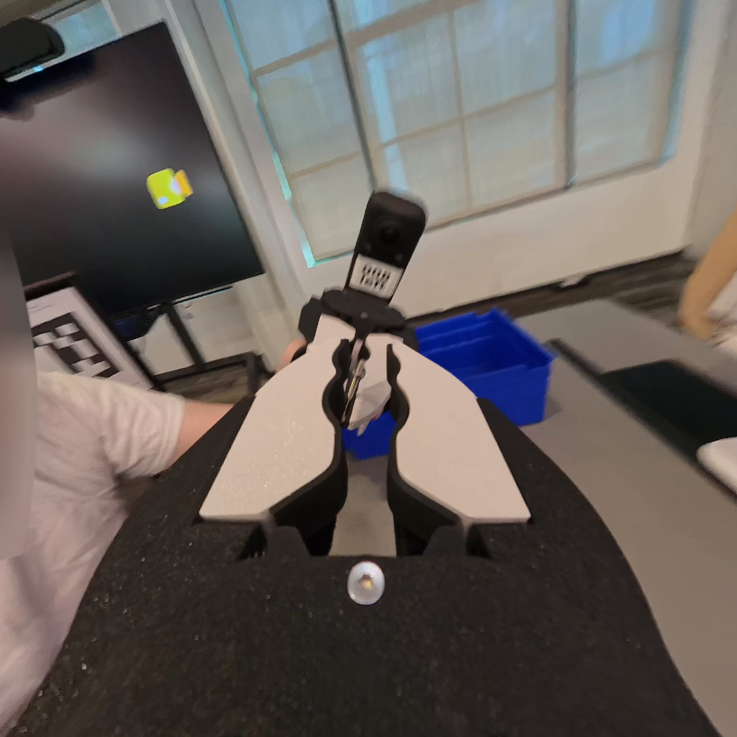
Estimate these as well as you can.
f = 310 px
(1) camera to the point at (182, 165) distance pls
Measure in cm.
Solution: 137.3 cm
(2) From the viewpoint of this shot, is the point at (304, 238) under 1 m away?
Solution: no
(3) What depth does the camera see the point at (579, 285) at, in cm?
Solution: 268.6 cm
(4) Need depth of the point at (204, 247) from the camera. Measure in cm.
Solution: 152.9 cm
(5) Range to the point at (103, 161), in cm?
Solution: 135.4 cm
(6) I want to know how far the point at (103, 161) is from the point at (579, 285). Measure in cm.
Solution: 327.8 cm
